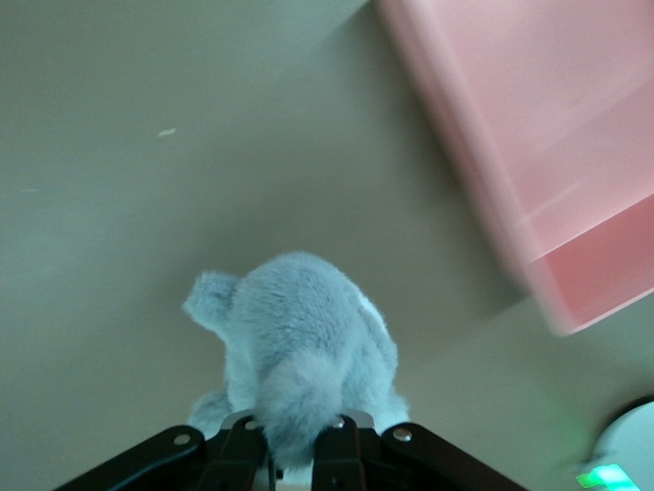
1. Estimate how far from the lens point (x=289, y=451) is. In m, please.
0.112 m
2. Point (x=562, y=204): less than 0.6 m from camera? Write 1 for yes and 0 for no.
1
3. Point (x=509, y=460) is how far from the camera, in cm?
52.7 cm
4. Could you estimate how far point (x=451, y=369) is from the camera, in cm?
45.9 cm
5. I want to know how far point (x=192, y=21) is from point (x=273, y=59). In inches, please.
2.7 in
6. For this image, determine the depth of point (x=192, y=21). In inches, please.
12.1 in
